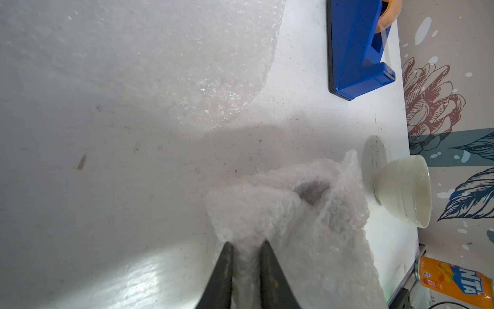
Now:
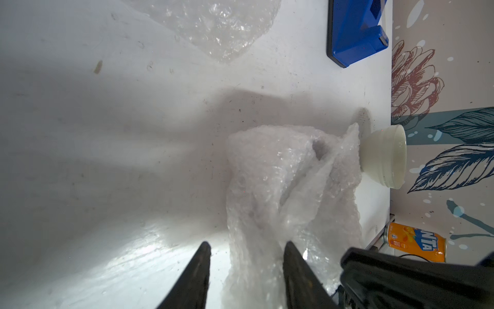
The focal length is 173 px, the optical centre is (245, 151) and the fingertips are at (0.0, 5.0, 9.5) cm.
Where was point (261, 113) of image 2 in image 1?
[259, 168]
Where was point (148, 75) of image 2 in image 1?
[135, 157]
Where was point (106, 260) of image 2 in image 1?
out of view
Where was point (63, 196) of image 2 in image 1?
out of view
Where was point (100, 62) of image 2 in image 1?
[83, 157]
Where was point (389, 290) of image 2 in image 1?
out of view
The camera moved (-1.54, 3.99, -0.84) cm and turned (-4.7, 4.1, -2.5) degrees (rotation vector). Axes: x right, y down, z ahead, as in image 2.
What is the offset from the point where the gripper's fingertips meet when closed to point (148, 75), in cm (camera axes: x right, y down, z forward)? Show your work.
Match in image 1: (135, 157)
Lens distortion: small
Corrected for the turn = (135, 157) rotated by (4.7, -4.1, 2.5) degrees = (117, 137)
Disparity in y = 137 − 75 = 62 px
Pixels from centre = 137 − 151 = -14 px
Depth = (focal length × move down − pixels from centre × move ahead) ÷ disparity = (173 × 3.99 − (-14) × (-0.84)) ÷ 62 = (690.27 − 11.76) ÷ 62 = 678.51 ÷ 62 = 10.9 cm
Right of the camera ≈ -6.1 cm
Down from the camera ≈ -4.5 cm
Offset = (right, down, depth) − fingertips = (-6.1, -4.5, 10.9) − (0.0, 5.0, 9.5) = (-6.1, -9.5, 1.4) cm
Would the fingertips close on that exact spot? no
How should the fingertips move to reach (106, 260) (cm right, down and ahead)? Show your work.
Match in image 1: out of view, so can't triangulate
Estimated depth ≈ 10.7 cm
Right of the camera ≈ -8.6 cm
Down from the camera ≈ 6.4 cm
Offset = (right, down, depth) − fingertips = (-8.6, 6.4, 10.7) − (0.0, 5.0, 9.5) = (-8.6, 1.4, 1.2) cm
Would the fingertips close on that exact spot? no
